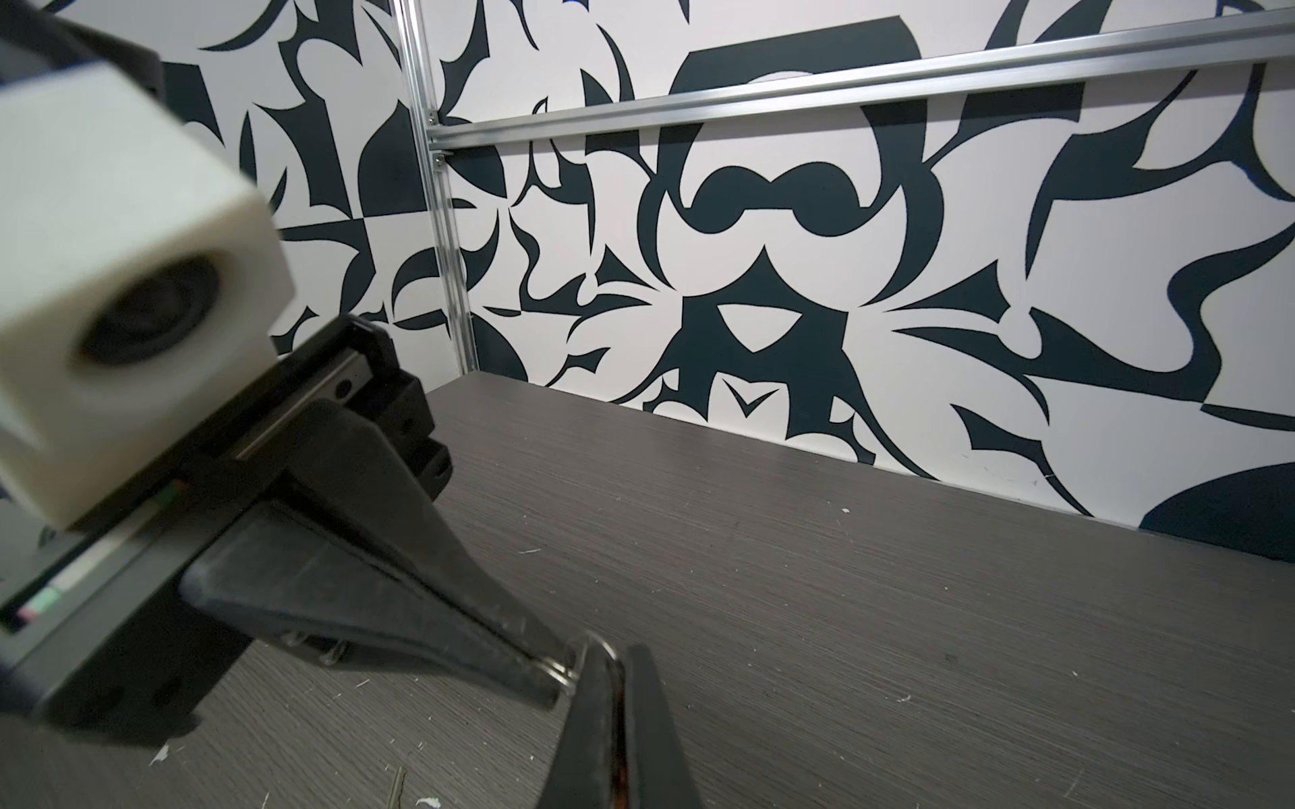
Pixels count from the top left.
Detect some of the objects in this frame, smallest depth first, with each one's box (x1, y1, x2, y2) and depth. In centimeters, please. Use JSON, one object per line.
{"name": "aluminum frame", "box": [425, 8, 1295, 151], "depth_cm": 55.5}
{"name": "aluminum frame", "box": [392, 0, 479, 375], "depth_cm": 73.8}

